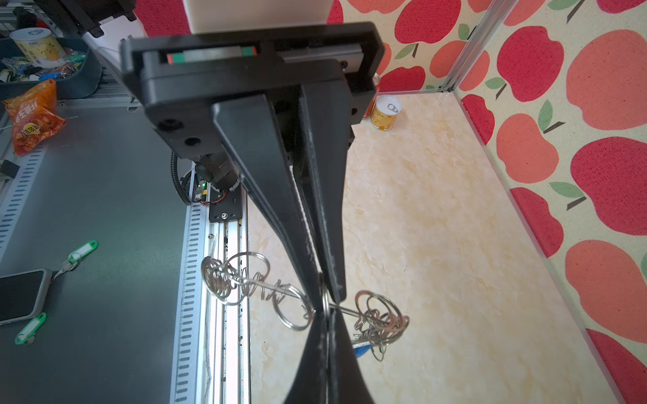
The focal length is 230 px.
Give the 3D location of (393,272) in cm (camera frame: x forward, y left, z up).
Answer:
(51.2, -14.9, -16.8)

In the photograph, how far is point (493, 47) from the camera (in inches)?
26.49

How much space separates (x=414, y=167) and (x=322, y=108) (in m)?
0.612

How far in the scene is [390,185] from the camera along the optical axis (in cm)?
61.0

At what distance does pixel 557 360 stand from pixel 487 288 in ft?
0.564

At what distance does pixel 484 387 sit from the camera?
43.8 cm

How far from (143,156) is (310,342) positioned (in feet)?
2.244

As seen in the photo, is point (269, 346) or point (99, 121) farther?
point (99, 121)

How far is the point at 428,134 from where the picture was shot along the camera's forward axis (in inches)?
27.65

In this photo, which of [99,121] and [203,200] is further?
[99,121]

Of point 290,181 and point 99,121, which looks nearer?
point 290,181

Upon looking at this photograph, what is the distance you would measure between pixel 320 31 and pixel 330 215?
72mm

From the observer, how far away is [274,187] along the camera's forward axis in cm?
8.1

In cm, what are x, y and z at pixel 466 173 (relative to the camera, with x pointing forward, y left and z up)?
(65.3, -40.2, 5.2)

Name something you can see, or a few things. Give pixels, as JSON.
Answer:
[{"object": "blue tag", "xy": [361, 345]}, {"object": "phone", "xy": [21, 295]}]

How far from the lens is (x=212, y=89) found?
7.4 centimetres

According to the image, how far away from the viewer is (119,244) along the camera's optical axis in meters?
0.476

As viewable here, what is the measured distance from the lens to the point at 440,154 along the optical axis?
0.672 meters
